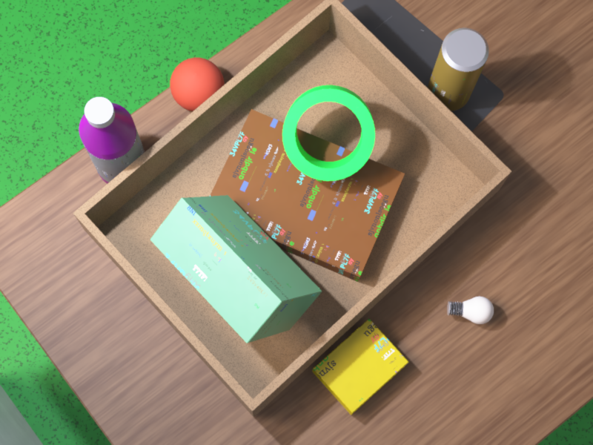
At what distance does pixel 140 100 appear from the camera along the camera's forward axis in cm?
211.2

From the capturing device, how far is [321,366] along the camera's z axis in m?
1.266

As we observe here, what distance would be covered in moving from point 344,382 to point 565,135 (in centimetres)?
41.3

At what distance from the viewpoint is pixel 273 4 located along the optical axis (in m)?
2.167

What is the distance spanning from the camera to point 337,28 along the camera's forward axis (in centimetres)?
137.0

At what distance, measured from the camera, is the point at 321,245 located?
129.5 centimetres

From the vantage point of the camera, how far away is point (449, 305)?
128.9 centimetres

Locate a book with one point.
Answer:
[305,202]

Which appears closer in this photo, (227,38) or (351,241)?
(351,241)

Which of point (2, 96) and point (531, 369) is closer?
point (531, 369)

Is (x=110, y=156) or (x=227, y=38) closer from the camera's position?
(x=110, y=156)

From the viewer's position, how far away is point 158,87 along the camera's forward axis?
2.120 m

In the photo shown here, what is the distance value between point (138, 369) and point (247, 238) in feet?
0.685

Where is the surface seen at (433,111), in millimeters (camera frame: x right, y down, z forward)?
(161, -130, 1313)

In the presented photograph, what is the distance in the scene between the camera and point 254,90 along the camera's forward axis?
1.365 m

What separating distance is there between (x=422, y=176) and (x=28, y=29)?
1.085 meters

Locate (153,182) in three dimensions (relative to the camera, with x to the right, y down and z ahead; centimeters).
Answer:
(-17.2, -4.9, 134.3)

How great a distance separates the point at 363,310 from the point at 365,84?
0.972ft
